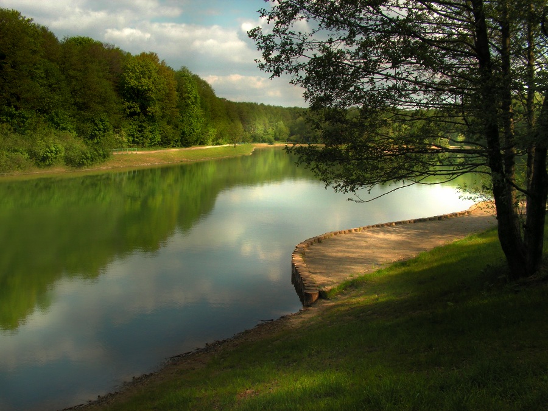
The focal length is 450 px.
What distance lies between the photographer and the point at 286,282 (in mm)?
11133

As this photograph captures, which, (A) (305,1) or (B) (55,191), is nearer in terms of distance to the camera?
(A) (305,1)

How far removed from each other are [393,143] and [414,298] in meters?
2.60

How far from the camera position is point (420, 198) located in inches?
1037

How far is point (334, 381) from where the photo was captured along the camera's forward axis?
441cm

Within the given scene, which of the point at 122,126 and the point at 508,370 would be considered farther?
the point at 122,126

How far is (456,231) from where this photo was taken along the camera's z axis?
14.6 meters

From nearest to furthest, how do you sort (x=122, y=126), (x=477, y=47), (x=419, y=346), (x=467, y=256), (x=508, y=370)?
(x=508, y=370) < (x=419, y=346) < (x=477, y=47) < (x=467, y=256) < (x=122, y=126)

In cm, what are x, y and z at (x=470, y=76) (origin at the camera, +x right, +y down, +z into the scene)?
(255, -167, 587)

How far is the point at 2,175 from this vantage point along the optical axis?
30.6m

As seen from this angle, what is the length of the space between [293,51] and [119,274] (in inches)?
310

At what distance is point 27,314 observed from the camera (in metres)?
9.05

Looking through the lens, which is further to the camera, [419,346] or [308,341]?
[308,341]

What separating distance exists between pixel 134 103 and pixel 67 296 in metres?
44.9

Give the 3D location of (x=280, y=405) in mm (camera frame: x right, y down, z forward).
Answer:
(57, 1788, 4059)

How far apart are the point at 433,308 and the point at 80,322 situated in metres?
6.43

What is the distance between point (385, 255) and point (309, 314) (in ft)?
14.0

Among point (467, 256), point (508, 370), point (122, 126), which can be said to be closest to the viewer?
point (508, 370)

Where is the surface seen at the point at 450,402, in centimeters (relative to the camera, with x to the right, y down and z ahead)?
(134, 149, 343)

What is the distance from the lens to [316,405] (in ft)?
12.5

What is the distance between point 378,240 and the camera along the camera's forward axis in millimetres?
13570

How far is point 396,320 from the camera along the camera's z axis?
20.5ft

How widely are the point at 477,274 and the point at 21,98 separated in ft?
121
